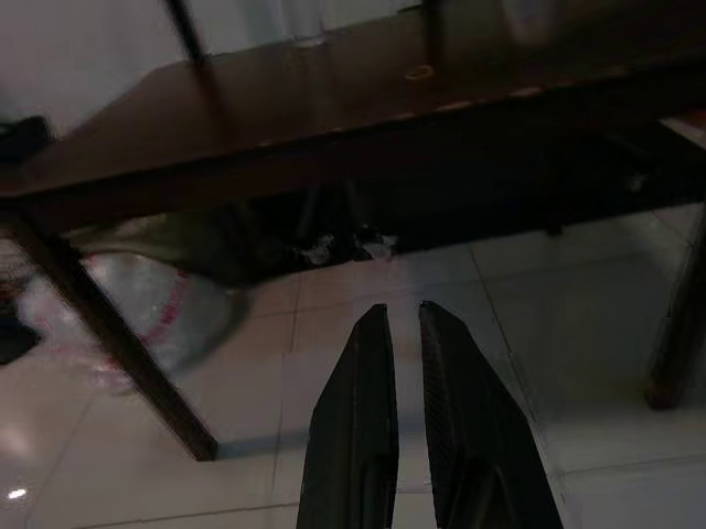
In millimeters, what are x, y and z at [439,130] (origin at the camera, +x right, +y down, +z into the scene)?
(92, -136, 473)

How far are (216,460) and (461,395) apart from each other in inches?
40.45

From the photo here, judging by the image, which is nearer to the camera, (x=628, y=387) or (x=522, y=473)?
(x=522, y=473)

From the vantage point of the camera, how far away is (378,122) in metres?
0.472

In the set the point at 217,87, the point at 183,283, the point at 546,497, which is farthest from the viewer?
the point at 183,283

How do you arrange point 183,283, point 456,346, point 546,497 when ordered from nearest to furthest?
point 546,497
point 456,346
point 183,283

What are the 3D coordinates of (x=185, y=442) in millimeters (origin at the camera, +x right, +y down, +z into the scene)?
(-339, 375, 905)

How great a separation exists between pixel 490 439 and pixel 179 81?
38.85 inches

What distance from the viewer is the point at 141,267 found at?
3.701 feet

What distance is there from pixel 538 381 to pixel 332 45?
2.641ft

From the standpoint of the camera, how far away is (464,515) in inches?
2.69

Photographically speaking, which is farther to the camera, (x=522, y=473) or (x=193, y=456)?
(x=193, y=456)

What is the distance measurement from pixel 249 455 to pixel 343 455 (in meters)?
0.993

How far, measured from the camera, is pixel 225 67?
91.6cm

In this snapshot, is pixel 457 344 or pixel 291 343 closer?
pixel 457 344

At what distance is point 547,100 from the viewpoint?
451 millimetres

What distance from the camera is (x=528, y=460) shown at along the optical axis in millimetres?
69

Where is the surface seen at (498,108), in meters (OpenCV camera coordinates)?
(0.149, -0.154, 0.457)

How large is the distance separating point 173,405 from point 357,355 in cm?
86.6

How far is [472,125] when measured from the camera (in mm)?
468

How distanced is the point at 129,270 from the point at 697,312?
3.859 ft

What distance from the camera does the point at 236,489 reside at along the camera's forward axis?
901 millimetres

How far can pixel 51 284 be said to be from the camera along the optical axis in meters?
0.652
